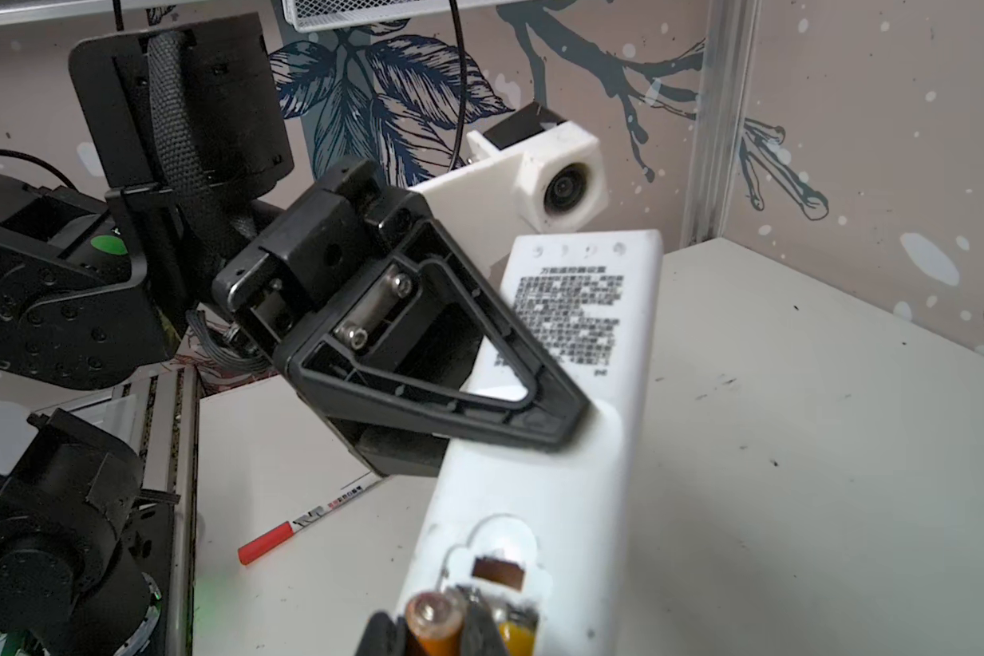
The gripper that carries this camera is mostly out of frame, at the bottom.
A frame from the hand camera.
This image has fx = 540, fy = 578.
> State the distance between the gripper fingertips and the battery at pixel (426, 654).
0.3 in
